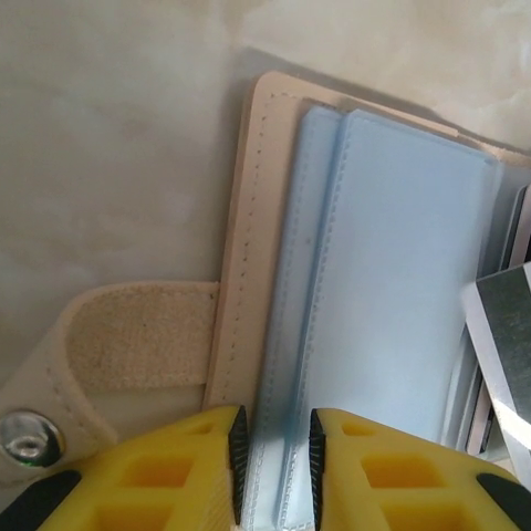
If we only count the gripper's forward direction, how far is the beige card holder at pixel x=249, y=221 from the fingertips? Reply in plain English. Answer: In the gripper's forward direction, the gap from the tips to the beige card holder at pixel x=249, y=221 measures 0.5 inches.
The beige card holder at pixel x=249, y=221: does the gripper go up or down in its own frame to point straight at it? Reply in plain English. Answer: In the tool frame, the vertical direction toward the beige card holder at pixel x=249, y=221 is up.
